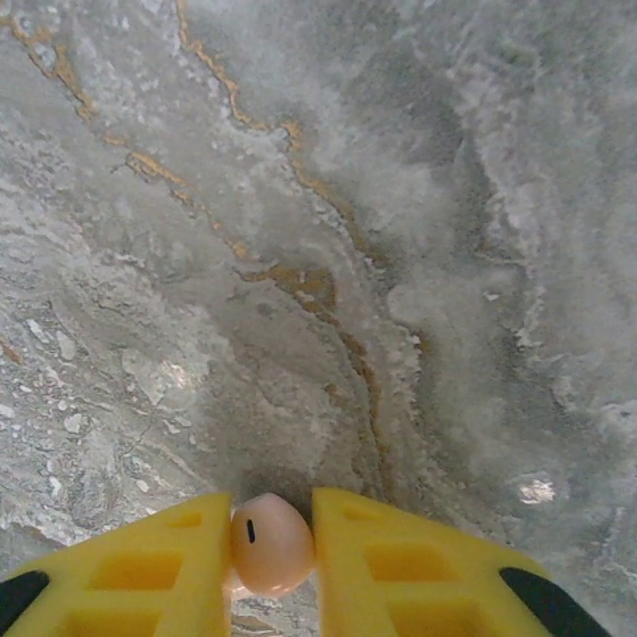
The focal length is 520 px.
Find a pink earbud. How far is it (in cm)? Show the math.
Position in the image: (271, 536)
Edges: (272, 494), (272, 596)
Size in the image = 596 - 494 = 102 px
True size ~ 1.7 cm
Distance = focal length * true size / size in the image = 520 * 1.7 / 102 = 8.7 cm
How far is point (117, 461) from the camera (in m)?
0.101
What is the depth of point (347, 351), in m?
0.080
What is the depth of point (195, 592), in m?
0.060
